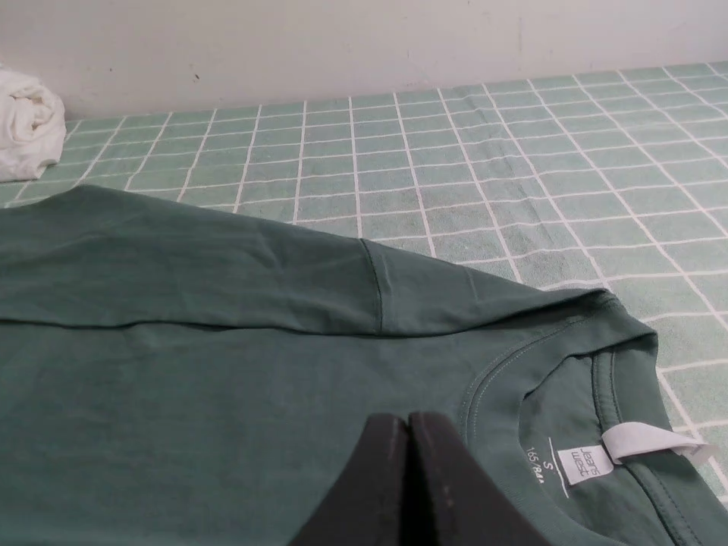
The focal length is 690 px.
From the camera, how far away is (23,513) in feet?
1.011

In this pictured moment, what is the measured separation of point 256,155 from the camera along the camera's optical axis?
0.631m

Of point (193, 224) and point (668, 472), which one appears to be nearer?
point (668, 472)

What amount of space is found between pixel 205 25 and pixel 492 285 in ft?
1.528

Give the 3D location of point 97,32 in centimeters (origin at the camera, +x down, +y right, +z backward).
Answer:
(-24.6, -27.2, -72.0)

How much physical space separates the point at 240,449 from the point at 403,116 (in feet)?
1.435

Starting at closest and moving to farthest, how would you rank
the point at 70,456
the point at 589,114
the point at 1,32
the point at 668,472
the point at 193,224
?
the point at 668,472
the point at 70,456
the point at 193,224
the point at 589,114
the point at 1,32

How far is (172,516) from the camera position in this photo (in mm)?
300

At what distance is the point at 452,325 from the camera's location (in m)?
0.390

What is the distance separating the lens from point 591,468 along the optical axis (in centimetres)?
29.7

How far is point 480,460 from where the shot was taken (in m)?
0.307

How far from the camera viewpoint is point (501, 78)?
74.7 cm

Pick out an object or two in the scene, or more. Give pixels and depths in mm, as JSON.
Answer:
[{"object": "white neck label", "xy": [651, 444], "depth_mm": 296}]

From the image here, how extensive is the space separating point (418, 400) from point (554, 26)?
20.44 inches

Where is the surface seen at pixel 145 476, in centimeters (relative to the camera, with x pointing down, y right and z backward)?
(9.4, -10.0, -31.9)

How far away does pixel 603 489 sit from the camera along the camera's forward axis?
0.940 ft

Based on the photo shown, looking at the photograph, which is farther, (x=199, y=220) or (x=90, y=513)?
(x=199, y=220)

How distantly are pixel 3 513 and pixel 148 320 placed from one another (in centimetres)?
13.6
